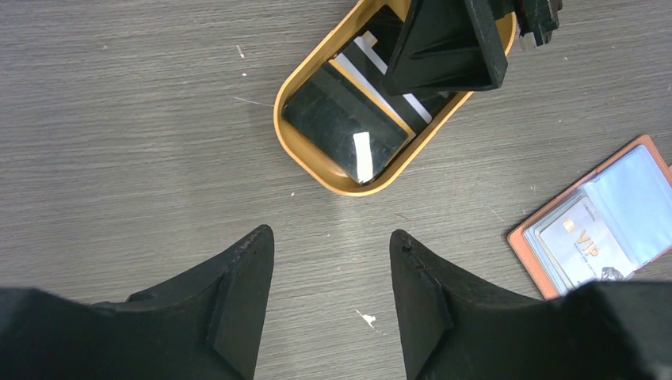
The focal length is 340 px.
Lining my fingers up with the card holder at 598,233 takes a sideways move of 232 mm right.
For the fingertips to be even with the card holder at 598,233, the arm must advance 80 mm.
